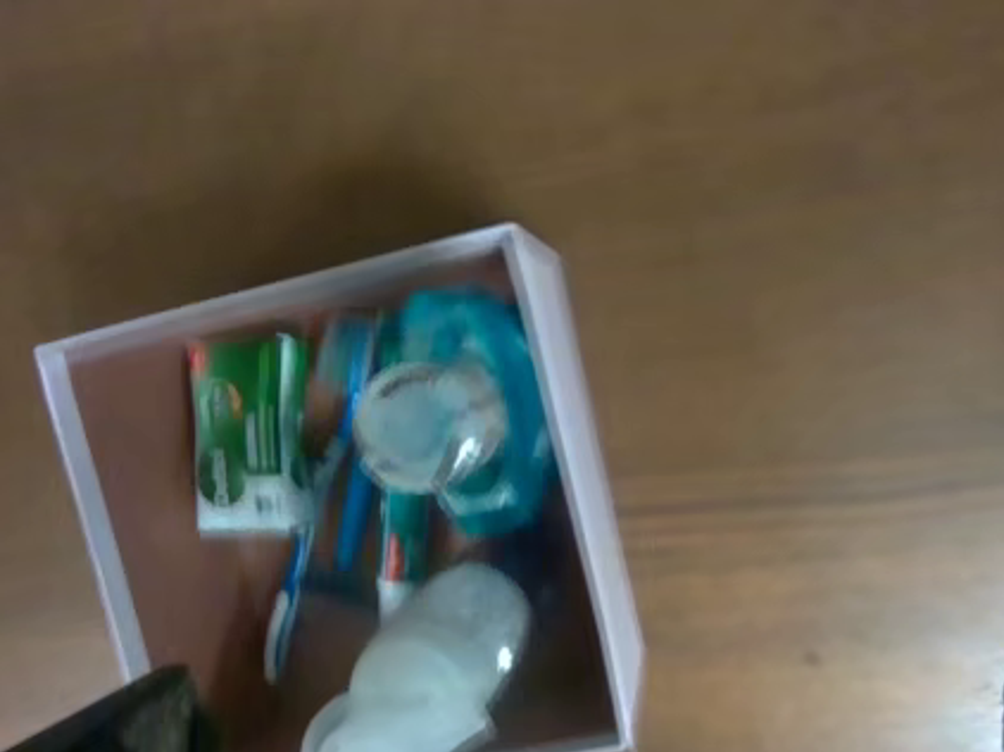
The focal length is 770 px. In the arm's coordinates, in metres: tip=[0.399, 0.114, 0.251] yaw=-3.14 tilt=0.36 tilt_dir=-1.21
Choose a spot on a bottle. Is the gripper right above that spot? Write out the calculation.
Bottle: at (408, 722)
Spot straight below the gripper: (651, 448)
Offset right in the image ≈ -0.072 m
Offset up in the image ≈ -0.074 m
Image right, in the arm's axes = (cos(yaw), sin(yaw)) = (cos(-3.14), sin(-3.14)) = (-1.000, -0.002)
Image up, in the arm's axes = (-sin(yaw), cos(yaw)) = (0.002, -1.000)
Move = offset right * image right + offset up * image up = -0.072 * (-1.000, -0.002) + (-0.074) * (0.002, -1.000) = (0.072, 0.074) m
Goal = tip + move = (0.399, 0.114) + (0.072, 0.074) = (0.471, 0.188) m
Distance to move = sqrt(0.072^2 + 0.074^2) = 0.103 m
Lined up (within 0.02 m)? 0.103 >= 0.02, so no
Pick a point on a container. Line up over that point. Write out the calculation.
Container: at (186, 584)
Spot straight below the gripper: (651, 448)
Offset right in the image ≈ -0.214 m
Offset up in the image ≈ -0.065 m
Image right, in the arm's axes = (cos(yaw), sin(yaw)) = (cos(-3.14), sin(-3.14)) = (-1.000, -0.002)
Image up, in the arm's axes = (-sin(yaw), cos(yaw)) = (0.002, -1.000)
Move = offset right * image right + offset up * image up = -0.214 * (-1.000, -0.002) + (-0.065) * (0.002, -1.000) = (0.214, 0.065) m
Goal = tip + move = (0.399, 0.114) + (0.214, 0.065) = (0.613, 0.179) m
Distance to move = sqrt(0.214^2 + 0.065^2) = 0.224 m
Lined up before moving (within 0.02 m)? 0.224 >= 0.02, so no
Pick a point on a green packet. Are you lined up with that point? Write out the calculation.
Green packet: at (243, 372)
Spot straight below the gripper: (651, 448)
Offset right in the image ≈ -0.179 m
Offset up in the image ≈ 0.034 m
Image right, in the arm's axes = (cos(yaw), sin(yaw)) = (cos(-3.14), sin(-3.14)) = (-1.000, -0.002)
Image up, in the arm's axes = (-sin(yaw), cos(yaw)) = (0.002, -1.000)
Move = offset right * image right + offset up * image up = -0.179 * (-1.000, -0.002) + 0.034 * (0.002, -1.000) = (0.179, -0.034) m
Goal = tip + move = (0.399, 0.114) + (0.179, -0.034) = (0.578, 0.080) m
Distance to move = sqrt(0.179^2 + (-0.034)^2) = 0.182 m
Lined up (within 0.02 m)? 0.182 >= 0.02, so no
